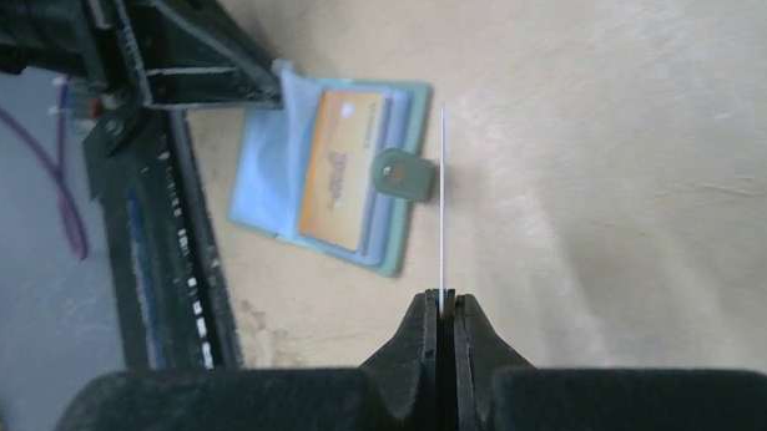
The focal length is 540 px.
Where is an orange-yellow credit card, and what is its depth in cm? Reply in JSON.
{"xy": [347, 127], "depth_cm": 30.4}
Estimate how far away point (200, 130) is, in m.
0.417
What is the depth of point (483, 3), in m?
0.272
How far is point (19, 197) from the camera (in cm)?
61.9
